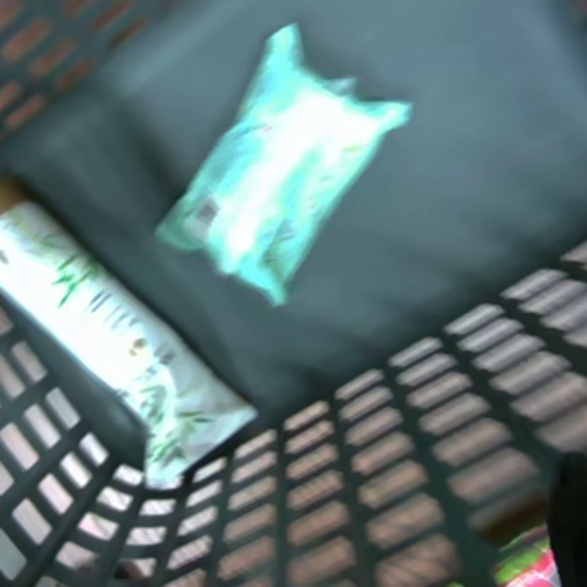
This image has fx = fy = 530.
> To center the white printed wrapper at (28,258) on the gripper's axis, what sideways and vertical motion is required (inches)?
left 5.0 / down 1.4
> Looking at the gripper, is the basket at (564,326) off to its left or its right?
right
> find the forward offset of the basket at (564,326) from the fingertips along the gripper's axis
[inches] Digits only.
5.3
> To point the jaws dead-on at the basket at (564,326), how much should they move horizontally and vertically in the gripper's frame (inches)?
right 5.4 / down 1.7
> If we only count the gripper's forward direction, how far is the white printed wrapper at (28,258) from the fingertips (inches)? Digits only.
7.8
